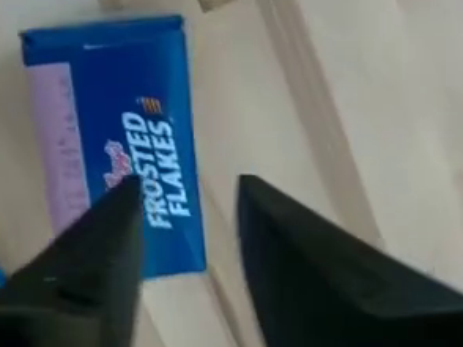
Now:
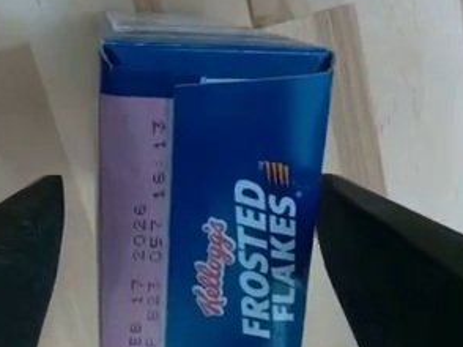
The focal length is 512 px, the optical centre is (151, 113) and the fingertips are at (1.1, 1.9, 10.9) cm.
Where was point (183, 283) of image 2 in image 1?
[99, 190]
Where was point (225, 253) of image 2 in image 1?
[125, 166]
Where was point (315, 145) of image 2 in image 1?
[181, 82]
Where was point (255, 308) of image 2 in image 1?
[155, 205]
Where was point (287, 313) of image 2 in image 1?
[182, 208]
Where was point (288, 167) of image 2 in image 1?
[159, 100]
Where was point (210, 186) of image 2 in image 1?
[105, 119]
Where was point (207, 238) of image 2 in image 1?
[109, 157]
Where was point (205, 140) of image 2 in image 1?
[97, 88]
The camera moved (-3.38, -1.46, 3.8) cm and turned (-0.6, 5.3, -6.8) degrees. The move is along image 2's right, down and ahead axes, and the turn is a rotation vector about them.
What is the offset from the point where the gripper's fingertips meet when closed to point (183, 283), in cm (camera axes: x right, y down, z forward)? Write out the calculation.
Match in image 1: (99, 190)
Lens distortion: small
With the camera's turn undone = (99, 190) rotated by (0.6, -5.3, 6.8) degrees = (42, 176)
Parallax in x = 42 - 183 = -141 px
Pixels from centre = 42 - 151 = -109 px
Depth = (focal length * move right - pixels from centre * move ahead) / parallax = (512 * (-3.38) - (-109) * 3.8) / (-141) = (-1730.56 - (-414.2)) / (-141) = -1316.36 / (-141) = 9.3 cm
Right of the camera = (x - centre x) * depth / focal length = (183 - 151) * 9.3 / 512 = 0.6 cm
Down from the camera = (y - centre y) * depth / focal length = (283 - 113) * 9.3 / 512 = 3.1 cm
From the fingertips = (right, down, depth) - fingertips = (0.6, 3.1, 9.3) - (1.1, 1.9, 10.9) = (-0.5, 1.2, -1.6) cm
Is that point where the fingertips would close? yes
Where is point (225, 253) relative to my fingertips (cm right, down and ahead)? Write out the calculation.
Match in image 1: (125, 166)
Lens distortion: small
With the camera's turn undone = (125, 166) rotated by (0.6, -5.3, 6.8) degrees = (71, 155)
Parallax in x = 71 - 225 = -154 px
Pixels from centre = 71 - 151 = -80 px
Depth = (focal length * move right - pixels from centre * move ahead) / parallax = (512 * (-3.38) - (-80) * 3.8) / (-154) = (-1730.56 - (-304)) / (-154) = -1426.56 / (-154) = 9.3 cm
Right of the camera = (x - centre x) * depth / focal length = (225 - 151) * 9.3 / 512 = 1.3 cm
Down from the camera = (y - centre y) * depth / focal length = (253 - 113) * 9.3 / 512 = 2.5 cm
From the fingertips = (right, down, depth) - fingertips = (1.3, 2.5, 9.3) - (1.1, 1.9, 10.9) = (0.2, 0.6, -1.6) cm
Is that point where the fingertips would close? yes
